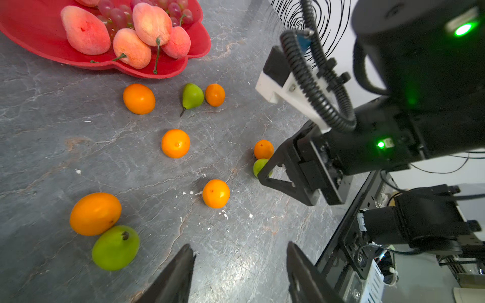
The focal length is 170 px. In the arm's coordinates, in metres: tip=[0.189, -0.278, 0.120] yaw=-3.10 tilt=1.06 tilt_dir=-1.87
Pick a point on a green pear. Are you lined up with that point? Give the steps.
Green pear: pixel (115, 247)
Where the gripper would land if lowered vertically: (184, 253)
Gap right in the image ≈ -0.061 m
Gap up in the image ≈ 0.004 m
Image right, in the arm's axes = (cos(yaw), sin(yaw)) = (cos(-3.10), sin(-3.10)) = (-0.999, -0.042)
Image up, in the arm's axes = (-sin(yaw), cos(yaw)) = (0.042, -0.999)
Move = gap right * image right + gap up * image up = -0.061 * (-0.999, -0.042) + 0.004 * (0.042, -0.999) = (0.061, -0.001) m
New position = tip + move = (0.189, -0.278) + (0.061, -0.001) = (0.250, -0.279) m
Length of the move = sqrt(0.061^2 + (-0.001)^2) = 0.061 m
Lined up (within 0.02 m)? 0.061 >= 0.02, so no
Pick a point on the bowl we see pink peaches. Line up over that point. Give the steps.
Bowl we see pink peaches: pixel (85, 30)
Where the gripper would land if lowered vertically: (184, 253)
Gap right in the image ≈ -0.144 m
Gap up in the image ≈ 0.199 m
Image right, in the arm's axes = (cos(yaw), sin(yaw)) = (cos(-3.10), sin(-3.10)) = (-0.999, -0.042)
Image up, in the arm's axes = (-sin(yaw), cos(yaw)) = (0.042, -0.999)
Move = gap right * image right + gap up * image up = -0.144 * (-0.999, -0.042) + 0.199 * (0.042, -0.999) = (0.152, -0.193) m
New position = tip + move = (0.189, -0.278) + (0.152, -0.193) = (0.341, -0.471) m
Length of the move = sqrt(0.152^2 + (-0.193)^2) = 0.246 m
Lined up before moving (within 0.02 m)? 0.246 >= 0.02, so no
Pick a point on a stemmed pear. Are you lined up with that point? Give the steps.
Stemmed pear: pixel (192, 96)
Where the gripper would land if lowered vertically: (184, 253)
Gap right in the image ≈ -0.022 m (as if seen from straight overhead; perspective puts the point's pixel right of the landing spot)
Gap up in the image ≈ 0.180 m
Image right, in the arm's axes = (cos(yaw), sin(yaw)) = (cos(-3.10), sin(-3.10)) = (-0.999, -0.042)
Image up, in the arm's axes = (-sin(yaw), cos(yaw)) = (0.042, -0.999)
Move = gap right * image right + gap up * image up = -0.022 * (-0.999, -0.042) + 0.180 * (0.042, -0.999) = (0.030, -0.179) m
New position = tip + move = (0.189, -0.278) + (0.030, -0.179) = (0.219, -0.457) m
Length of the move = sqrt(0.030^2 + (-0.179)^2) = 0.181 m
Lined up (within 0.02 m)? 0.181 >= 0.02, so no
